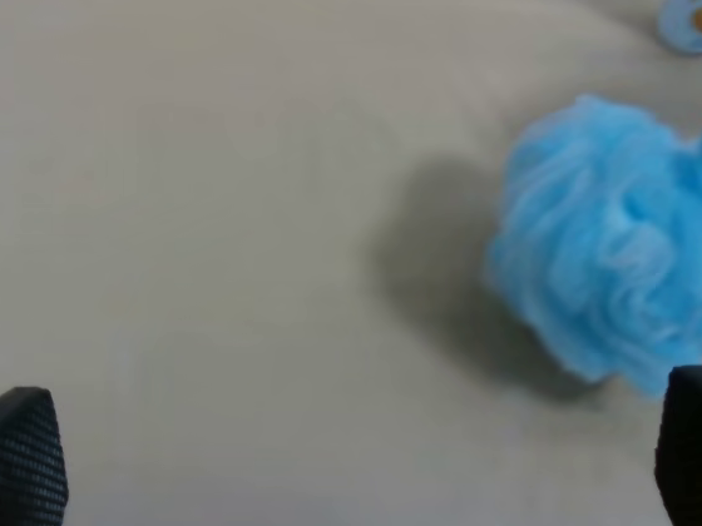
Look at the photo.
Measured in 3D, the distance from the point at 449,144 to the point at 24,242 is 259 mm.
The point at 448,23 and the point at 637,154 sit about 248 mm from each other.
As far as I can tell, the point at 637,154 is 342 mm from the camera.
A straight line from the point at 424,465 to the point at 226,28 would be 320 mm long.
The point at 110,407 is at a depth of 375 mm.
Between the point at 24,242 and the point at 226,28, the object deeper in the scene is the point at 226,28.
